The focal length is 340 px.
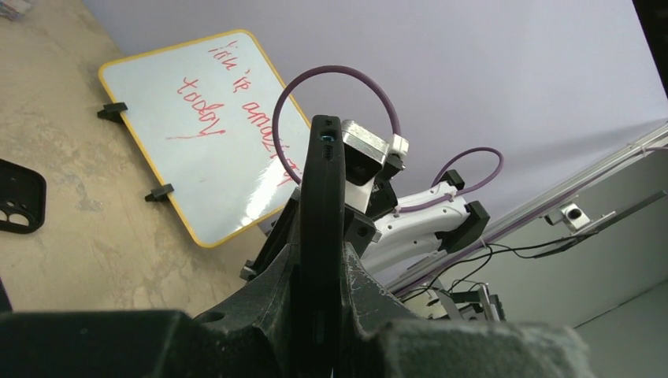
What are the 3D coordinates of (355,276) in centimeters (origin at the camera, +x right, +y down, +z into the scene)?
(0.5, 2.5, 10.1)

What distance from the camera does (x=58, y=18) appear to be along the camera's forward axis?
0.565 metres

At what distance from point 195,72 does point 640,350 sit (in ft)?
12.302

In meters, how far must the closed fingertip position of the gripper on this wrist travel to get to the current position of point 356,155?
0.115

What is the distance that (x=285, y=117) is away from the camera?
0.627 m

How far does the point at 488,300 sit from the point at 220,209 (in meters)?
0.568

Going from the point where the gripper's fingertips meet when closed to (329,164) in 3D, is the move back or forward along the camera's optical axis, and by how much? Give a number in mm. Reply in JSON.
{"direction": "back", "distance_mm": 50}

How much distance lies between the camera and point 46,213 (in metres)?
0.355

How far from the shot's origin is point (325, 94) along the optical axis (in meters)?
0.742

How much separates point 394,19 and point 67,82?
589 mm

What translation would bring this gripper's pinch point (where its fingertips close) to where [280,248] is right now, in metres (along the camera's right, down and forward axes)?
(-0.037, 0.018, 0.110)

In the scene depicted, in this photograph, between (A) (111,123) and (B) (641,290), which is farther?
(B) (641,290)

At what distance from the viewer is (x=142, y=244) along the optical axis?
1.476ft

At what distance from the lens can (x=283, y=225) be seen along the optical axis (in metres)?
0.262

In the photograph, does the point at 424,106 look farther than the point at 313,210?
Yes

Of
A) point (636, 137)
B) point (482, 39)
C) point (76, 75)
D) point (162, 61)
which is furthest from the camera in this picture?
point (636, 137)

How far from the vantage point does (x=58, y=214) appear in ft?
1.202

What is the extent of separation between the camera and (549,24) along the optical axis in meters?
0.696

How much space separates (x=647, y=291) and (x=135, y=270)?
13.008 ft

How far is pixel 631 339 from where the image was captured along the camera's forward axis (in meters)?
2.796

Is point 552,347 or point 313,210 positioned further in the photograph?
point 313,210

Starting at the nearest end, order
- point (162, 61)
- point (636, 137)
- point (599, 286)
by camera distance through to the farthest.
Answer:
point (162, 61) < point (636, 137) < point (599, 286)

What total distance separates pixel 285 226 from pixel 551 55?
74.3cm

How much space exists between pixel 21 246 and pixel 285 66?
552 millimetres

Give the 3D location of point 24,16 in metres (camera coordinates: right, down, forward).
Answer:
(-0.464, -0.260, 0.497)

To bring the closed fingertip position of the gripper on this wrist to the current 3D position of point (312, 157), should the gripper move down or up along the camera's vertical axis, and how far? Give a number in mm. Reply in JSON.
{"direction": "up", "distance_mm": 35}

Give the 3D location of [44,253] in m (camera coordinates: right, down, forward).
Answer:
(-0.291, 0.060, 0.331)
